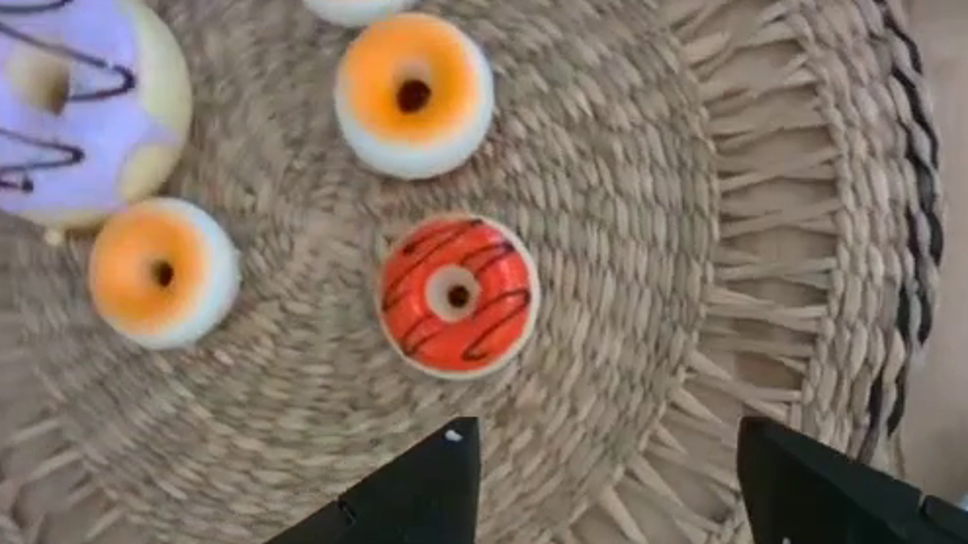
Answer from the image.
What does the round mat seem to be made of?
Woven plant fiber
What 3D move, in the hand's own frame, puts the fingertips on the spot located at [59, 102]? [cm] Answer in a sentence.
The gripper-frame move from the fingertips to the spot located at [59, 102] is 17.1 centimetres to the left, 5.6 centimetres up and 11.9 centimetres forward.
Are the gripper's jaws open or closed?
The gripper's jaws are open.
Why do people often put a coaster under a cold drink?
It keeps moisture from the glass from marking the table.
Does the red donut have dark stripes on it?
Yes, it does.
